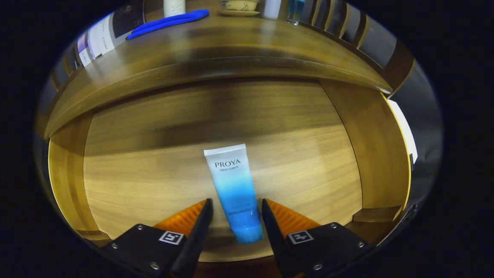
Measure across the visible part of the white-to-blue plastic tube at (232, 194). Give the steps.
Physical span ≈ 4.0 cm
Opposite edges: (218, 198), (255, 190)
Span in the image = √((255 - 218)² + (198 - 190)²) = 38 px
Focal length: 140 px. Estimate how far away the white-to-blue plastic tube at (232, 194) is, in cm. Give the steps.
Depth = focal length × physical span / span in the image = 140 × 4.0 / 38 = 14.7 cm
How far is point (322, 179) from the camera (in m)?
0.162
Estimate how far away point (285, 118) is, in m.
0.192
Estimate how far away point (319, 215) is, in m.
0.145
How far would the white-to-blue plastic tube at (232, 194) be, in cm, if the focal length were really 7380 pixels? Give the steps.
Depth = focal length × physical span / span in the image = 7380 × 4.0 / 38 = 776.8 cm
